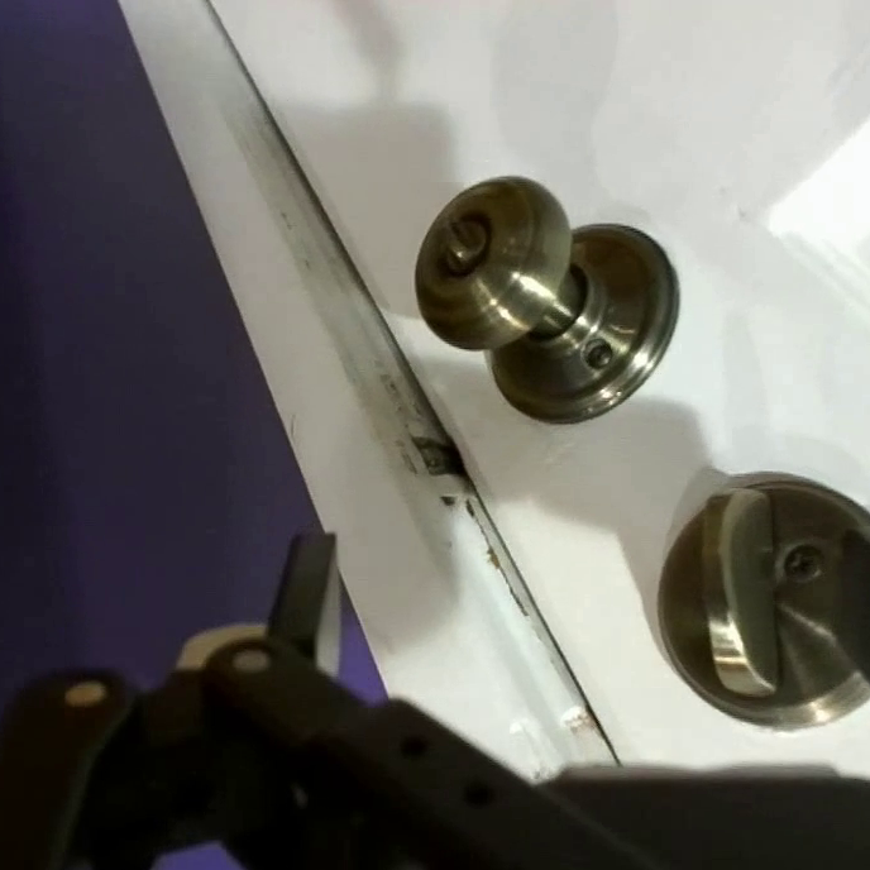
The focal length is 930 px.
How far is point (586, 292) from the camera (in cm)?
28.5
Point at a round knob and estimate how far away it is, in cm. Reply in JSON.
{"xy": [495, 251], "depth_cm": 25.8}
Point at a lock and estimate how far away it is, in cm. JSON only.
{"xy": [747, 598], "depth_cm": 22.3}
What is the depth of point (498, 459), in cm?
31.1
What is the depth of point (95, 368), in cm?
52.7
